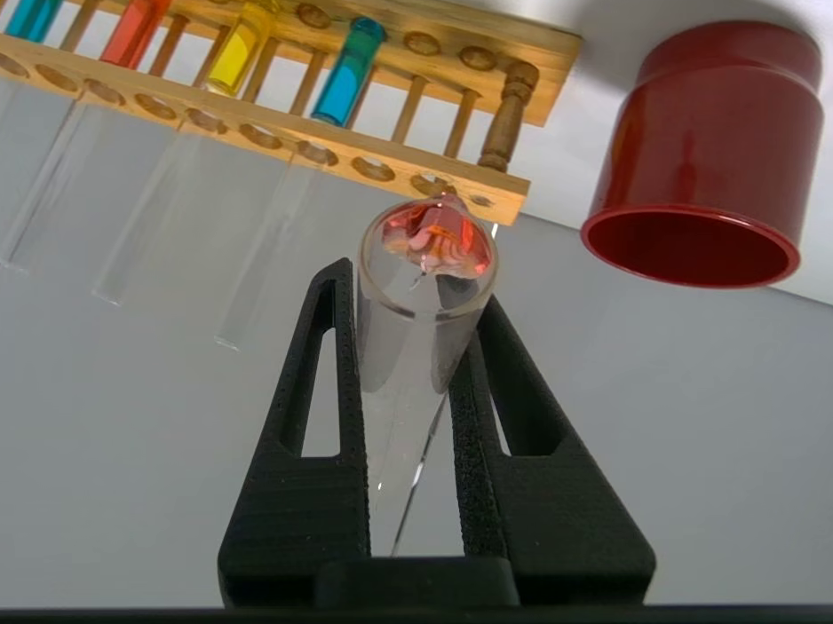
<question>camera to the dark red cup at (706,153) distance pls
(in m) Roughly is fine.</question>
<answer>0.21m.</answer>
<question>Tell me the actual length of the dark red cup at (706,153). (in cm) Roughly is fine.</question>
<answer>close to 11cm</answer>
